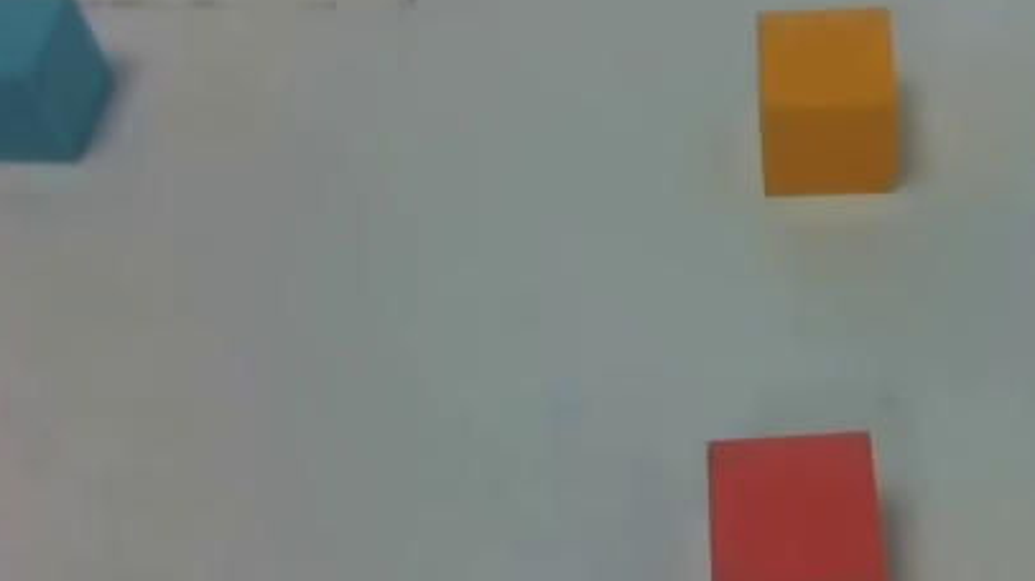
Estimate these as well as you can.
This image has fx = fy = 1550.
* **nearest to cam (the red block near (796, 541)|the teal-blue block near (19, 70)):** the red block
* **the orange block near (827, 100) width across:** 3.8 cm
